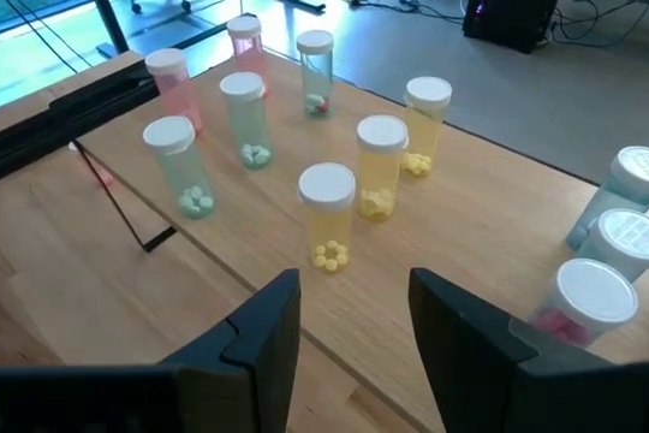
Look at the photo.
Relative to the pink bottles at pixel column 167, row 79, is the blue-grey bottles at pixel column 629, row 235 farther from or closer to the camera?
closer
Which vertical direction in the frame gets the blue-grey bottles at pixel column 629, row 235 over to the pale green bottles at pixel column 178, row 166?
up
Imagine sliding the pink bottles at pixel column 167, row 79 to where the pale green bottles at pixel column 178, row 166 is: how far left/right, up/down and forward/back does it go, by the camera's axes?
right by 1.0 in, down by 2.6 in and back by 2.0 in
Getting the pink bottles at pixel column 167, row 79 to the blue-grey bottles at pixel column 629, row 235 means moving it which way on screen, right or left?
right
